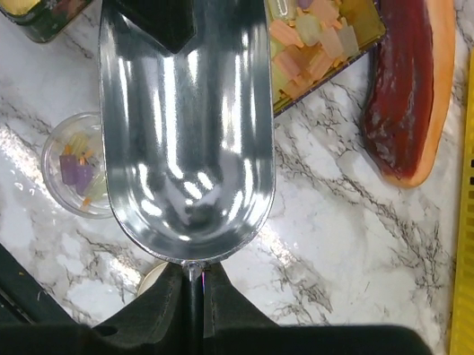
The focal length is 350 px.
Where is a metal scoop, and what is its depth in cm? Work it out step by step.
Location: (188, 114)
Edges: (104, 144), (272, 139)
Apparent size = √((272 - 104)² + (144 - 139)²) = 168 px
Real size ≈ 5.7 cm
Distance from the camera = focal length × real size / apparent size = 350 × 5.7 / 168 = 11.9 cm
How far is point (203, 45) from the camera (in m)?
0.118
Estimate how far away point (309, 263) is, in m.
0.372
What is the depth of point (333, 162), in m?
0.360
